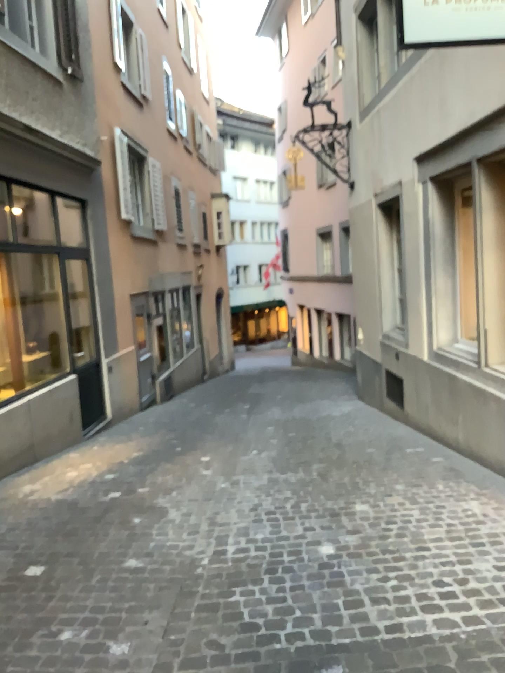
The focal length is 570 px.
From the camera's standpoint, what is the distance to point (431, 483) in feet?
13.5

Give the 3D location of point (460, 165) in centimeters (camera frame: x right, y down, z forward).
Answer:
(171, -134, 462)

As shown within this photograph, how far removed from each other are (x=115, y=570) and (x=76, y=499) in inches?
58.8

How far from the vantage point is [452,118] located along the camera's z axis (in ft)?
14.9

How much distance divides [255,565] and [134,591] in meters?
0.64

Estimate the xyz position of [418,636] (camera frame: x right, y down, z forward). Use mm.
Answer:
(658, 1212, 2234)

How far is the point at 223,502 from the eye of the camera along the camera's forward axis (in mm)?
4168

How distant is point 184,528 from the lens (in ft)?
12.1

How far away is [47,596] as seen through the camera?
9.27 feet

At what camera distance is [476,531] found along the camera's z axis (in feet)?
10.6

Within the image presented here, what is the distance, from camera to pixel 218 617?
2529 mm

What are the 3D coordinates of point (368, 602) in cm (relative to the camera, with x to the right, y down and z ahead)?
(53, 123, 255)

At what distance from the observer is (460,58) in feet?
14.6

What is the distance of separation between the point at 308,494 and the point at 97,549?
61.0 inches

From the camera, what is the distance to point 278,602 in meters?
2.62
